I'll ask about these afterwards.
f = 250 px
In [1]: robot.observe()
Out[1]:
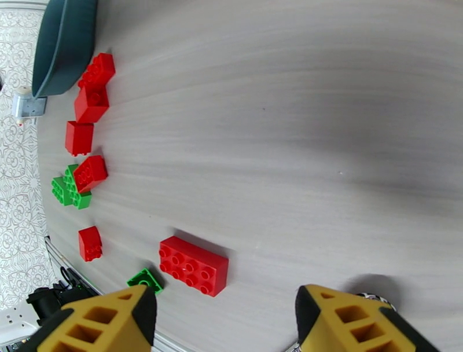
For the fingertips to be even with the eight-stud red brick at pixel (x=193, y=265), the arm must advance 7.8 centimetres.
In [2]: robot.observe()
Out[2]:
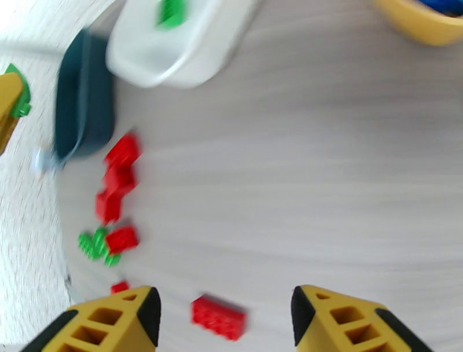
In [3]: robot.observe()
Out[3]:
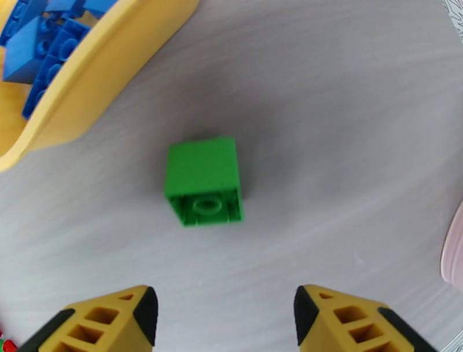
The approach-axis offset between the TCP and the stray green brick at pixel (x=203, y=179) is 2.9 centimetres.
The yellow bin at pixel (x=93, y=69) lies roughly 10.6 centimetres from the fingertips.
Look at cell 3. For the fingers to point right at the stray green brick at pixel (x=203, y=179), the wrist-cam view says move up.
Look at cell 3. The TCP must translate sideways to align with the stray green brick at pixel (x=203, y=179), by 1.3 centimetres left.
